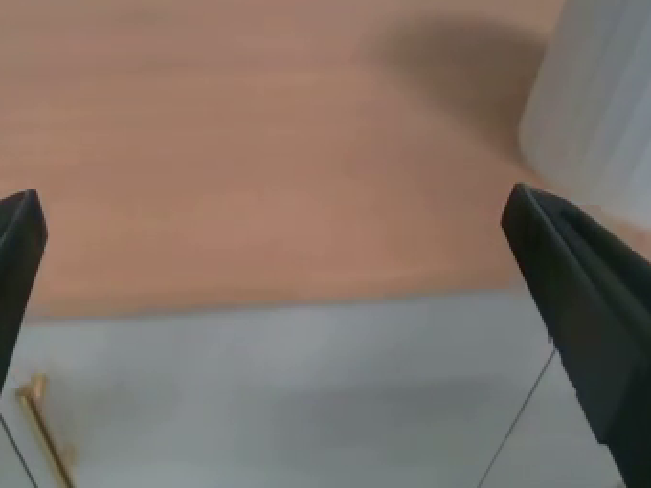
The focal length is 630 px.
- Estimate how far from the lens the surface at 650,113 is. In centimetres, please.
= 37.2
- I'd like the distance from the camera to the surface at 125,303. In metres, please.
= 0.328
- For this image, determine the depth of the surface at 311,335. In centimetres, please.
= 40.0
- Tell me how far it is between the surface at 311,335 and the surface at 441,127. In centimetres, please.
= 19.2
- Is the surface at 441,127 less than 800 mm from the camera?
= yes
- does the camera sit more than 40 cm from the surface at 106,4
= yes
